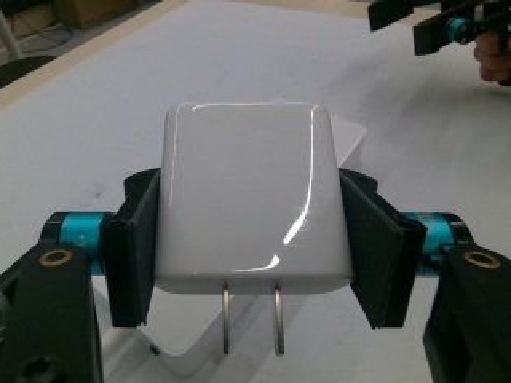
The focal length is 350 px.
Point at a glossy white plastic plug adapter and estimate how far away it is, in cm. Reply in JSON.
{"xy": [251, 238], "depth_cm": 8.9}
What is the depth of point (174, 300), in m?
0.183
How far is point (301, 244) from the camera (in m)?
0.088
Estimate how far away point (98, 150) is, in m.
0.327
